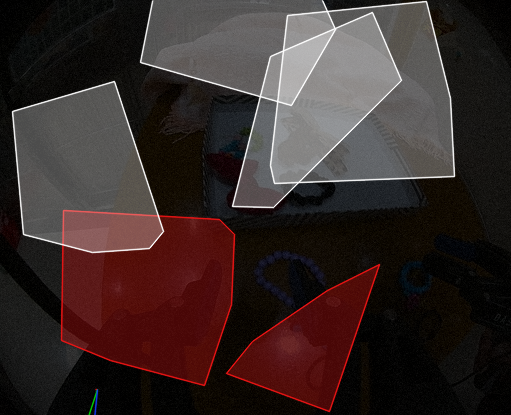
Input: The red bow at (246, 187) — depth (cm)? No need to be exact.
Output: around 21 centimeters
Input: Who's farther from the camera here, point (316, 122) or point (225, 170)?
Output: point (316, 122)
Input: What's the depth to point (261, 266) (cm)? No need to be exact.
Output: around 20 centimeters
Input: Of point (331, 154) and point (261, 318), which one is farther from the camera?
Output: point (331, 154)
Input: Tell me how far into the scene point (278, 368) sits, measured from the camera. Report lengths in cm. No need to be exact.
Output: around 15 centimeters
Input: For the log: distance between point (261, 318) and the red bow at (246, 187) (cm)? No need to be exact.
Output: around 14 centimeters
